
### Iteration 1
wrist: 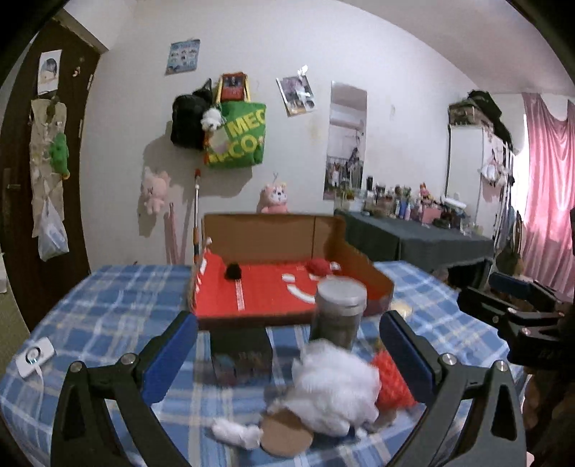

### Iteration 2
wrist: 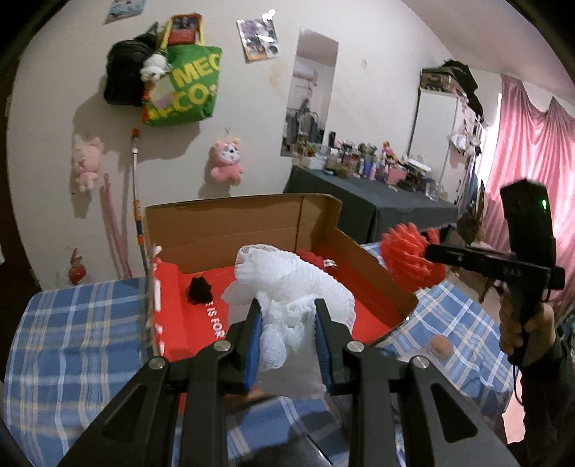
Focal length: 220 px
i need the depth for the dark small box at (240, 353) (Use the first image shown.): around 20.9 cm
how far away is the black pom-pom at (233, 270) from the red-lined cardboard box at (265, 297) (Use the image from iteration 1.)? around 10.6 cm
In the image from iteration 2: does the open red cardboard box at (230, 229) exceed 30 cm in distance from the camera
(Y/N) Y
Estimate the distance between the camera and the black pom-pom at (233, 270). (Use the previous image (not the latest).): around 48.0 cm
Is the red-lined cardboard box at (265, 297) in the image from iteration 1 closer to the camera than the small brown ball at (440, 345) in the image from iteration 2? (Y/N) N
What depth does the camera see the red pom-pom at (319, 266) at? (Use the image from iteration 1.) around 53.5 cm
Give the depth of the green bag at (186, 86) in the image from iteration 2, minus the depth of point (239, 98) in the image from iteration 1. -37.4 cm
